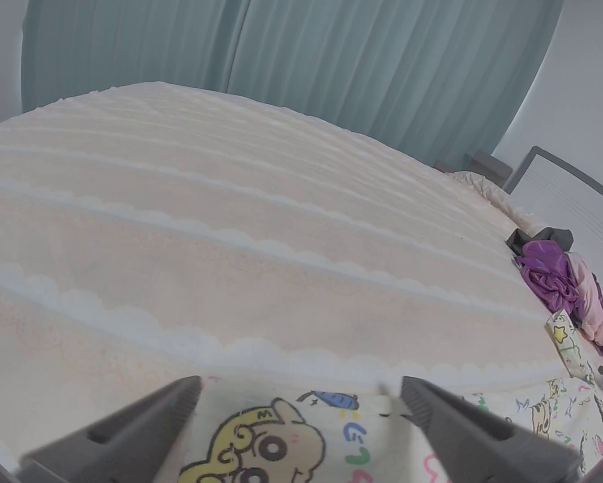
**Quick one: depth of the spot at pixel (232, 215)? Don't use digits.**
seven inches

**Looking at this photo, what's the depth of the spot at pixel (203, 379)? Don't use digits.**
three inches

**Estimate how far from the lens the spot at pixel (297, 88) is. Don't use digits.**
forty-three inches

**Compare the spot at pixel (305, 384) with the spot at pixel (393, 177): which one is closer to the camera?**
the spot at pixel (305, 384)

